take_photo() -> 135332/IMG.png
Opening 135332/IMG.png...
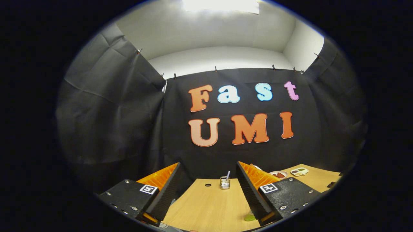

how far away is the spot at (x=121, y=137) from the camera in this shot Approx. 50.7 cm
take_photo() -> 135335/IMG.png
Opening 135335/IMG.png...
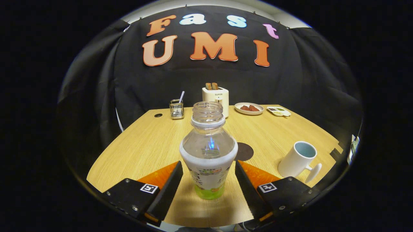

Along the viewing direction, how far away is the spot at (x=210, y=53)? Approx. 62.9 cm
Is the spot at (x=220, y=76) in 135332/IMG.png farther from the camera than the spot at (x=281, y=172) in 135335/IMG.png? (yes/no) Yes
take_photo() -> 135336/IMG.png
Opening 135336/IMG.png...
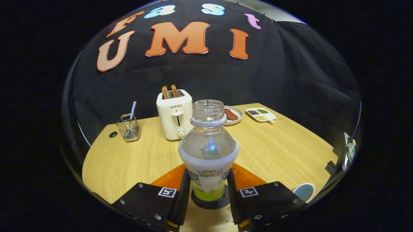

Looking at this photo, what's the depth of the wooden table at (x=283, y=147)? Approx. 34.6 cm
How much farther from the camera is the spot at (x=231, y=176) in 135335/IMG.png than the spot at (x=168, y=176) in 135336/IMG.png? 13.3 cm
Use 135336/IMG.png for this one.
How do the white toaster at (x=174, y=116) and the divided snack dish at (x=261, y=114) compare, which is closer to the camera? The white toaster
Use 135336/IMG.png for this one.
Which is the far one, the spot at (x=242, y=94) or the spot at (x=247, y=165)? The spot at (x=242, y=94)
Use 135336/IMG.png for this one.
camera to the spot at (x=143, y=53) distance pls Approx. 37.0 cm
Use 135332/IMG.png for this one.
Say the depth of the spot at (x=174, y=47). Approx. 200.6 cm
